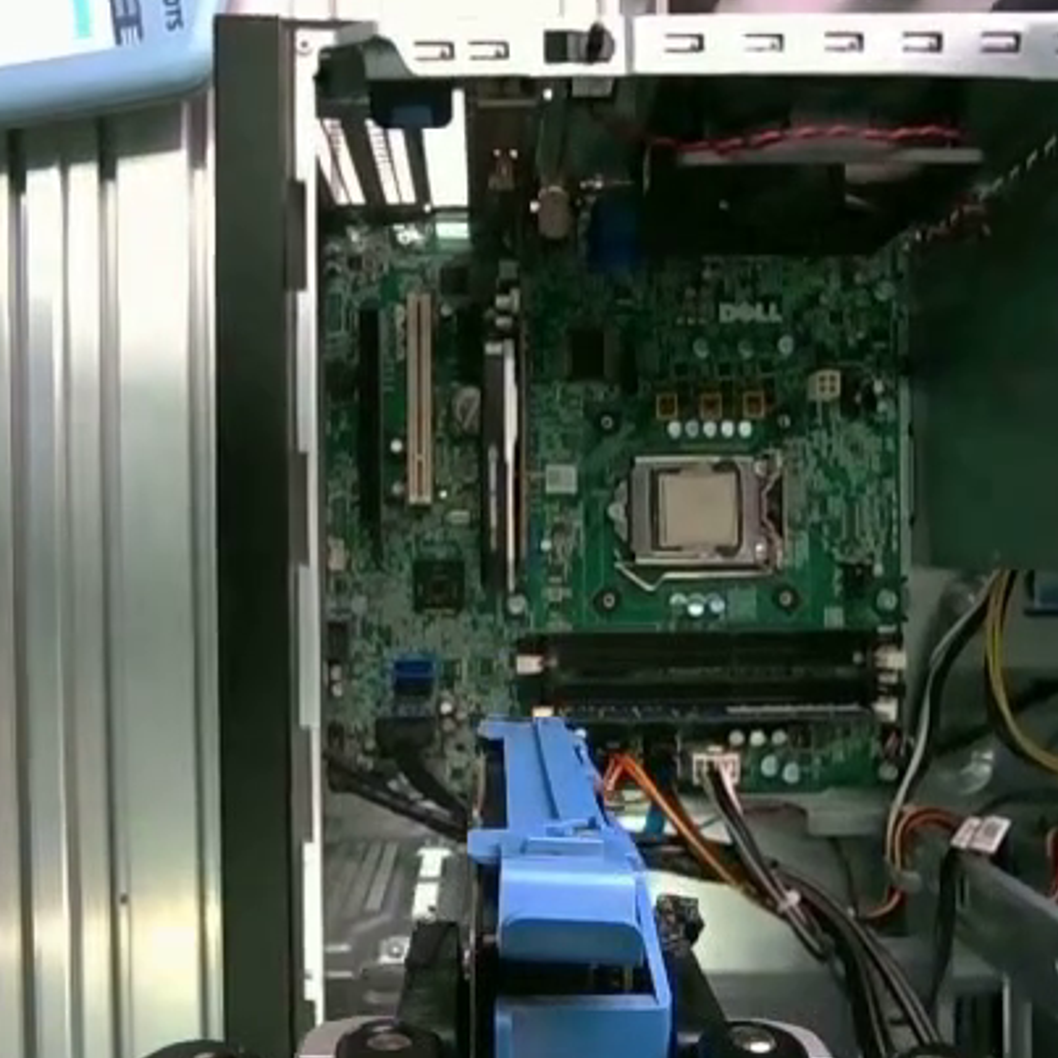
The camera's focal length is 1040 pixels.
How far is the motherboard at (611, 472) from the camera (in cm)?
43.3
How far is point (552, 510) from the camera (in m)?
0.437
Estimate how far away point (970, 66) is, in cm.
28.3
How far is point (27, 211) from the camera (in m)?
0.453
